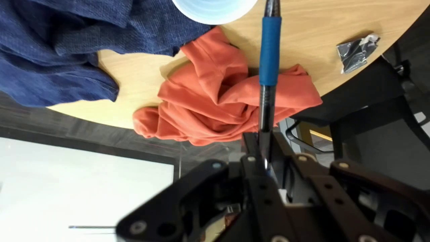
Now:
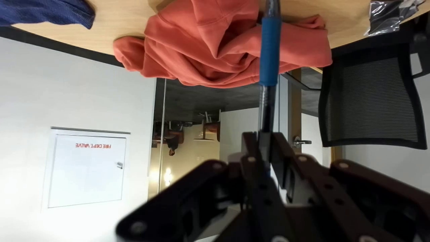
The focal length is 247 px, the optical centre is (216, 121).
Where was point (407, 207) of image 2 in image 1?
on the gripper
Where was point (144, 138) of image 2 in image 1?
hidden
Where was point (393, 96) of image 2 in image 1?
[407, 146]
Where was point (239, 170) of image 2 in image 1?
on the gripper
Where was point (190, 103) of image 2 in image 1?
hidden
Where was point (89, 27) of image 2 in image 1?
[114, 100]
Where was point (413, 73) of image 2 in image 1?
[418, 121]
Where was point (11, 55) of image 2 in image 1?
[43, 158]
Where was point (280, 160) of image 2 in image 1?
on the gripper
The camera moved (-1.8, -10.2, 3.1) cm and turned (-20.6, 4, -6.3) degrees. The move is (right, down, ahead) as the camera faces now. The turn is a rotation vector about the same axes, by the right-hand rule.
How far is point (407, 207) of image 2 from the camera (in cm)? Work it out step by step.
In image 1: it moves with the camera, so can't triangulate
Depth by eye ≈ 9.5 cm
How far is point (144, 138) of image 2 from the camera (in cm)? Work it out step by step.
In image 1: hidden, so can't triangulate
Depth by eye ≈ 327.8 cm
